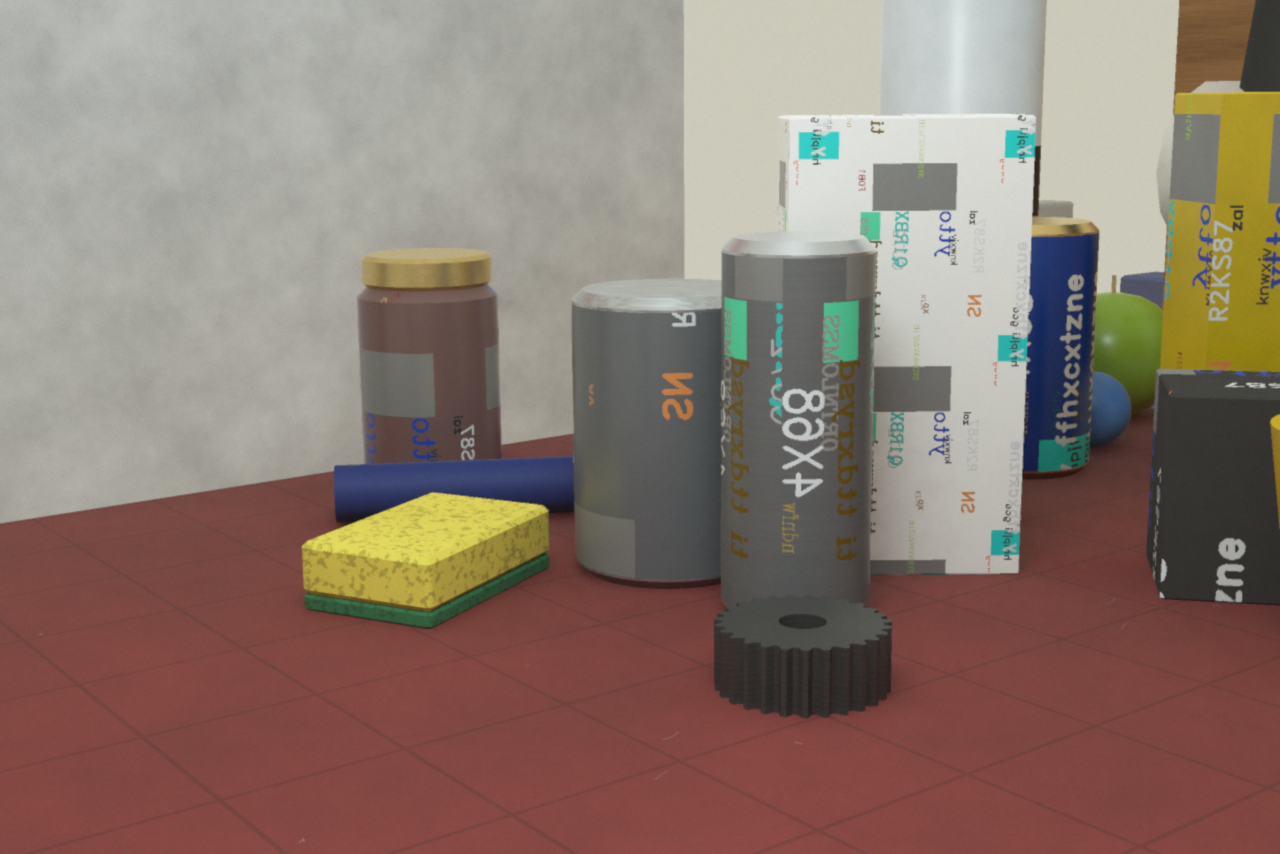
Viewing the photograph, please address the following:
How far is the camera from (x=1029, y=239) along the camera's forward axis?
0.599 metres

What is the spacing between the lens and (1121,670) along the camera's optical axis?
1.704 ft

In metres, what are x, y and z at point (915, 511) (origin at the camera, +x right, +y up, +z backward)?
(0.105, -0.032, -0.619)

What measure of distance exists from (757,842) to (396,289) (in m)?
0.416

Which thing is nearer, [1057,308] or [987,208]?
[987,208]

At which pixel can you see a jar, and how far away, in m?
(429, 356), 0.754 m

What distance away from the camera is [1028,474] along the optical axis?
2.547 feet

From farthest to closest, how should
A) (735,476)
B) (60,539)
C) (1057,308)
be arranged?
1. (1057,308)
2. (60,539)
3. (735,476)

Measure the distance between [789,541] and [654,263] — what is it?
0.756 metres

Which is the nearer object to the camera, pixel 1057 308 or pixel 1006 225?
pixel 1006 225

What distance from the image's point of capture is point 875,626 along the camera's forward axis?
498mm

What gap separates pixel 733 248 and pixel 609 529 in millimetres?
124

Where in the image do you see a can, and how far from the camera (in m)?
(797, 415), 0.543 m

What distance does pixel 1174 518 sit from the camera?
0.585 metres

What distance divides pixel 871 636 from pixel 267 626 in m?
0.217

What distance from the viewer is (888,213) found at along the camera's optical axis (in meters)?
0.597

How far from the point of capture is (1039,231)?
754mm

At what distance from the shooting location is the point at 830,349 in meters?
0.540

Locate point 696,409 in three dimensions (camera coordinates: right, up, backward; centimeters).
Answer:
(2.1, 0.6, -59.4)
